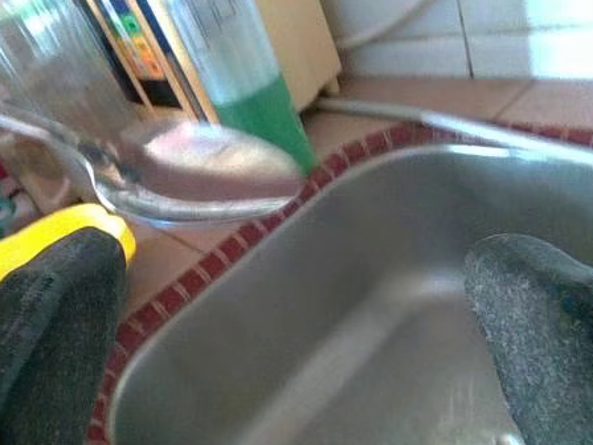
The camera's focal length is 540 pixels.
Measured from the camera, the spot at pixel (400,428) is 400 mm away.
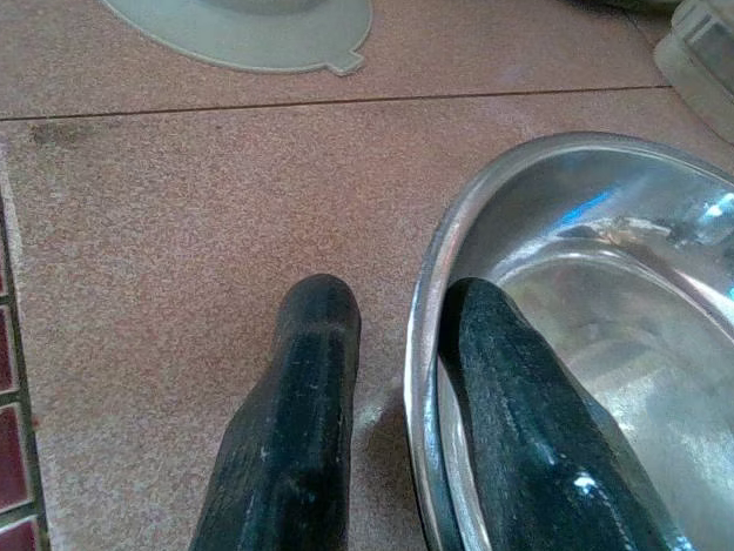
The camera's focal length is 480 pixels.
Measured from the camera, the spot at pixel (560,311) is 146 mm away.
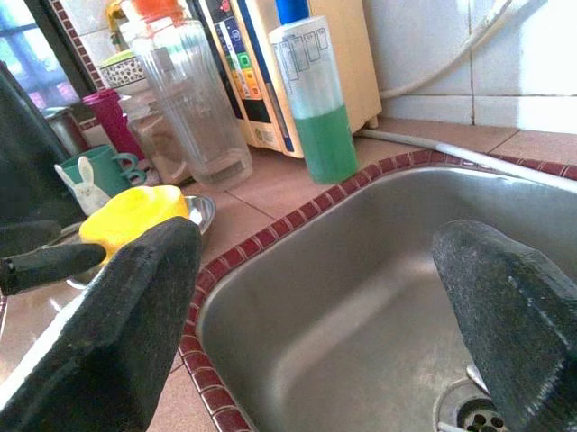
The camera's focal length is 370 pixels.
Measured from the camera, the spot at pixel (533,311) is 62 mm away.
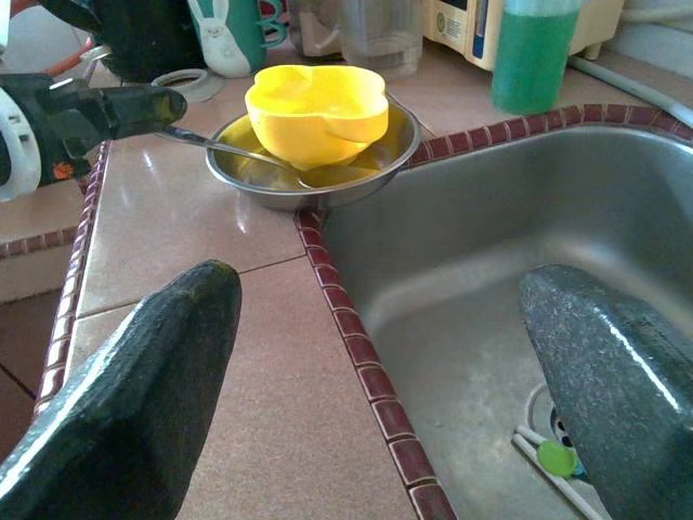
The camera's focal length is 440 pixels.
Measured from the camera, the spot at pixel (546,199) is 428 mm away.
